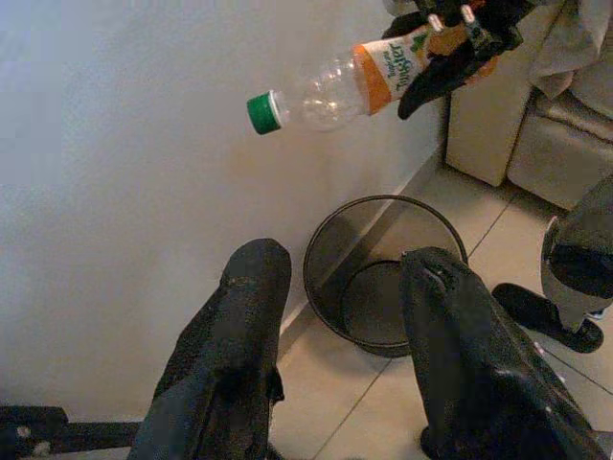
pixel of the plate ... plate not visible
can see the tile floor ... true
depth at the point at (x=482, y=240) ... 33.9 inches
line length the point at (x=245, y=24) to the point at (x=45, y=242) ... 10.8 inches
